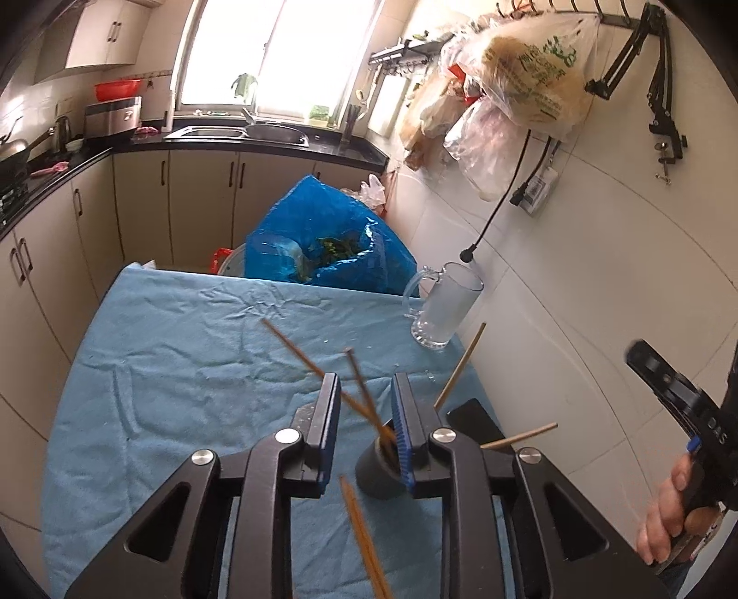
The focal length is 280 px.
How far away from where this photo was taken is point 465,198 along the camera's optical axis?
0.739m

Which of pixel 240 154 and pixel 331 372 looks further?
pixel 240 154

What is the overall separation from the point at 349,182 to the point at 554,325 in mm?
1170

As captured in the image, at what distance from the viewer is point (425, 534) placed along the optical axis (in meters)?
0.266

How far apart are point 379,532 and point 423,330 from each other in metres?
0.361

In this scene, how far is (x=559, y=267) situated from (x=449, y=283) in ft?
0.807

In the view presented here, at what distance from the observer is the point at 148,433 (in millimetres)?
246

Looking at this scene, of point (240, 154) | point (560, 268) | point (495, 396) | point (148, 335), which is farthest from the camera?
point (240, 154)

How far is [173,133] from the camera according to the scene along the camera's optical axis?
1021mm

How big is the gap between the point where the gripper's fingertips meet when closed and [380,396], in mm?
298

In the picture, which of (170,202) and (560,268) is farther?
(170,202)

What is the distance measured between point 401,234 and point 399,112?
68.1 cm

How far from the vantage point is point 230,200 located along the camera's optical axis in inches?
47.99

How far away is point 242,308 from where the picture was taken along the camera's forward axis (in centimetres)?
45.3

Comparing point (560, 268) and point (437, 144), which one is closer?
point (560, 268)

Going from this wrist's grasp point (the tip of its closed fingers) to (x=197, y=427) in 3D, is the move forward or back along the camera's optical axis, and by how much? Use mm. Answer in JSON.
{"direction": "forward", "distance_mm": 153}

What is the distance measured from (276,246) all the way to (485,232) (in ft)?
1.760

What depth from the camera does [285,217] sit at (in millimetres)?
677

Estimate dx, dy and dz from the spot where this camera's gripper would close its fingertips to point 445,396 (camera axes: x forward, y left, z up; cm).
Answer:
(15.1, -8.4, -5.8)

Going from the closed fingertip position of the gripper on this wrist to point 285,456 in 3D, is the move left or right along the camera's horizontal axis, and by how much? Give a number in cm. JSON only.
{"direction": "left", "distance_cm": 2.4}

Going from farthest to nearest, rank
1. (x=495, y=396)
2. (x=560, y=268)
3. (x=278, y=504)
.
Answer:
(x=495, y=396) → (x=560, y=268) → (x=278, y=504)

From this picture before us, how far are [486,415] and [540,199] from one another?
0.449 m

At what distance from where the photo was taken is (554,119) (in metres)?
0.345

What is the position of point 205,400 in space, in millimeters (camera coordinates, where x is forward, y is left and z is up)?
(315, 211, -121)

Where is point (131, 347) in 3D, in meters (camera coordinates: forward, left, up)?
(0.314, 0.354, -0.059)

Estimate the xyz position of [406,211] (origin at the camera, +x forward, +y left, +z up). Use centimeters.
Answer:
(107.6, -16.0, 38.5)

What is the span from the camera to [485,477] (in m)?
0.059
